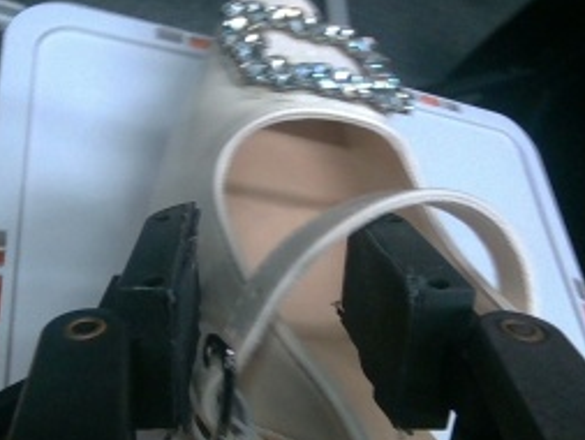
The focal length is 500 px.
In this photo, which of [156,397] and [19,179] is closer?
[156,397]

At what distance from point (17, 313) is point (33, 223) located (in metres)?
0.025

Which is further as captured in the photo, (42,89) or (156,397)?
(42,89)

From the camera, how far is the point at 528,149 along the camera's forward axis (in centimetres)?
26.8

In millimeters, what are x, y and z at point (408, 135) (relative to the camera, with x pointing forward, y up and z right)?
(233, 37, 50)

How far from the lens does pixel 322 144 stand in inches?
6.64

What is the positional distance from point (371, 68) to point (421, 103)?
89 millimetres

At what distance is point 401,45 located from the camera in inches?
62.57

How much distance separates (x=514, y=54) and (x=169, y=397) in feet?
4.744

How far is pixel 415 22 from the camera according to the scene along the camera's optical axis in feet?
5.529

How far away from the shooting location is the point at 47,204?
0.430 ft

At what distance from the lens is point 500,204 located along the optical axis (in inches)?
9.58

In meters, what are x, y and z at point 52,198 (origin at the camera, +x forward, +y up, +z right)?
(0.132, 0.006, -0.067)

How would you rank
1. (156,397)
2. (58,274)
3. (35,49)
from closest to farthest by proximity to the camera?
1. (156,397)
2. (58,274)
3. (35,49)

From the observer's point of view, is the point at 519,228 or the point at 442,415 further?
the point at 519,228

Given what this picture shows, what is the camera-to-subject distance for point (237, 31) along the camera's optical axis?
0.501 ft

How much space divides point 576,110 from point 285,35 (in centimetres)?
117.4

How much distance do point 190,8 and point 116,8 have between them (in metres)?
0.201

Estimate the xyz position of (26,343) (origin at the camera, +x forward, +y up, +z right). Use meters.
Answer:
(0.115, -0.030, -0.065)

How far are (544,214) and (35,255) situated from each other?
8.85 inches

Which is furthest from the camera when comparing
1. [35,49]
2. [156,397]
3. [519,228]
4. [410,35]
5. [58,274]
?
[410,35]

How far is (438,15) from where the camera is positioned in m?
1.775

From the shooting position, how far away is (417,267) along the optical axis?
8.4 cm
